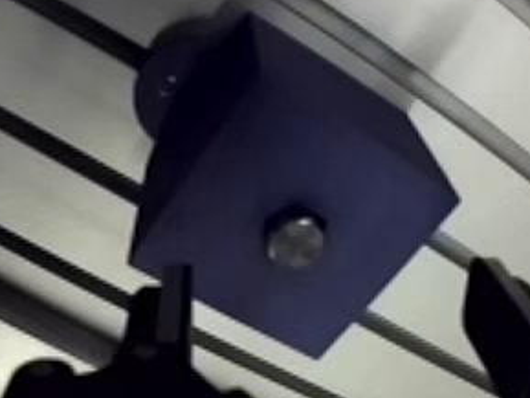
Tell me how far into the scene the small bright metal bolt @ 296,230 sits, measured from the camera. (Unit: cm)

20.8 centimeters

How far does the camera sit from the dark blue block, in cm?

19.7 centimeters

need width of the small bright metal bolt @ 296,230
(Unit: cm)

1.7 centimeters

